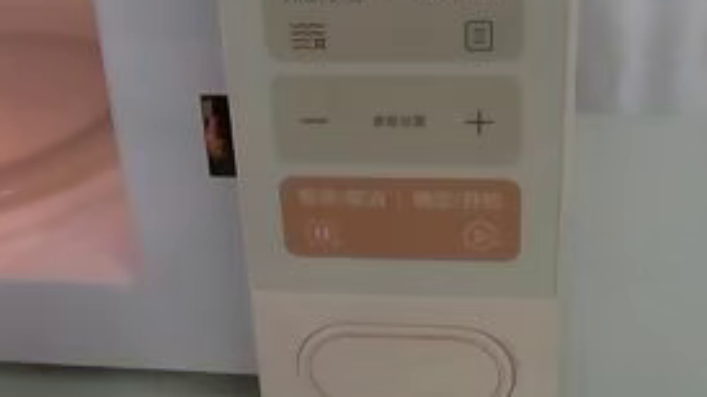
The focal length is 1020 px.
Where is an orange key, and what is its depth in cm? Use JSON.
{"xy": [401, 220], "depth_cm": 24.8}
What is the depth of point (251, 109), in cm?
24.2
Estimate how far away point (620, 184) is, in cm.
43.5
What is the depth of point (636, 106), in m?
0.57
